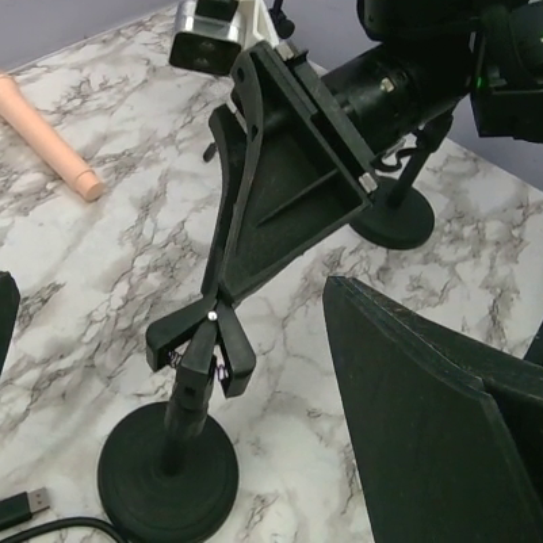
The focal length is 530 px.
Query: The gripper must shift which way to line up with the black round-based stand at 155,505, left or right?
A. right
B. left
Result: B
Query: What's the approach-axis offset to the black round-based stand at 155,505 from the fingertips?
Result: 0.3 inches.
